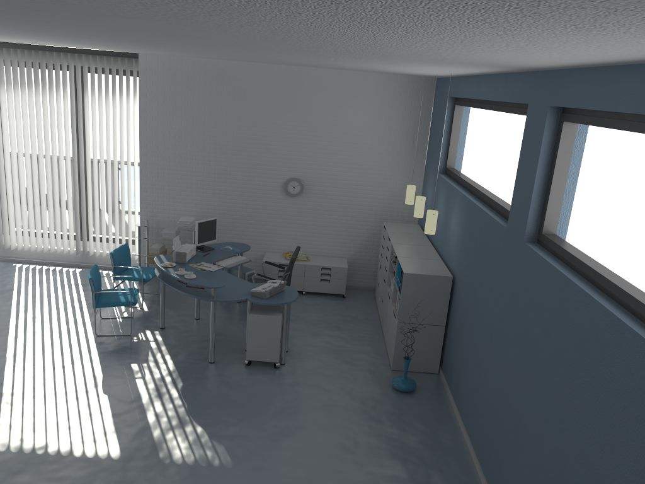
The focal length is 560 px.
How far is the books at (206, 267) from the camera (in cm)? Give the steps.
Edge pixels: (190, 266), (221, 267)
Actual size ≈ 37.4 cm
Apparent size = √((221 - 190)² + (267 - 266)²) = 31 px
Depth = focal length · actual size / apparent size = 560 · 37.4 / 31 = 675.6 cm
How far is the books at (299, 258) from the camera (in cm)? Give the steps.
Edge pixels: (289, 257), (308, 257)
Actual size ≈ 27.7 cm
Apparent size = 308 - 289 = 19 px
Depth = focal length · actual size / apparent size = 560 · 27.7 / 19 = 816.4 cm
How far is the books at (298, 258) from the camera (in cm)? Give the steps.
Edge pixels: (286, 257), (308, 257)
Actual size ≈ 32.2 cm
Apparent size = 308 - 286 = 22 px
Depth = focal length · actual size / apparent size = 560 · 32.2 / 22 = 819.6 cm
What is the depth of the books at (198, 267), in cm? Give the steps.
Edge pixels: (189, 264), (206, 270)
Actual size ≈ 22.5 cm
Apparent size = √((206 - 189)² + (270 - 264)²) = 18 px
Depth = focal length · actual size / apparent size = 560 · 22.5 / 18 = 700.0 cm
